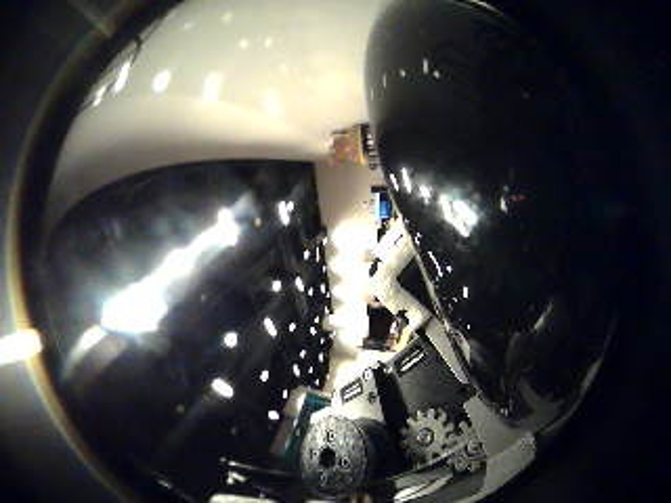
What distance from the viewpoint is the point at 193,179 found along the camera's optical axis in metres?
2.097

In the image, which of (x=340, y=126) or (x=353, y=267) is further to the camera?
(x=353, y=267)

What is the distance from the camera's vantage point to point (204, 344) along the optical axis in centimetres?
215.0

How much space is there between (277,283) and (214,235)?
83.36 inches

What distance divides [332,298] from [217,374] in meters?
5.011

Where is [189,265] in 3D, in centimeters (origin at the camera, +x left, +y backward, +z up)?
(246.2, -211.7, -29.7)

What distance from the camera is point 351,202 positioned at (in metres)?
5.330

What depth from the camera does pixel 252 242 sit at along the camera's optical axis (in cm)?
341.6

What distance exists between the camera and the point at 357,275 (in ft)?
19.139

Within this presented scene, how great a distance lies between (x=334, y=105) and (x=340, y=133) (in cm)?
83.7

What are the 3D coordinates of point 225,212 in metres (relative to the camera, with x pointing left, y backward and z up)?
(2.154, -2.754, 0.700)

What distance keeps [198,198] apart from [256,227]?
1492 mm

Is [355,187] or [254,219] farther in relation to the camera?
[355,187]

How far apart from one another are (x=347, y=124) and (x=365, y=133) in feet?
0.857

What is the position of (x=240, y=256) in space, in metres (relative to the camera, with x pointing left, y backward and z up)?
(1.997, -3.103, -0.192)

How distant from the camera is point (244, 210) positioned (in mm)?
3173

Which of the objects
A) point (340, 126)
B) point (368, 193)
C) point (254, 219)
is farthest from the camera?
point (368, 193)

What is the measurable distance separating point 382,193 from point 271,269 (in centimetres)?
374.3

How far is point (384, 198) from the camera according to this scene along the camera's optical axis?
4.401 metres

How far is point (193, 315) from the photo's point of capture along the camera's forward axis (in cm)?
208.9

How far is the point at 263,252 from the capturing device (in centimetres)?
369.7

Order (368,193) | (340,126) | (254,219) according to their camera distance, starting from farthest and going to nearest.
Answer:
1. (368,193)
2. (254,219)
3. (340,126)
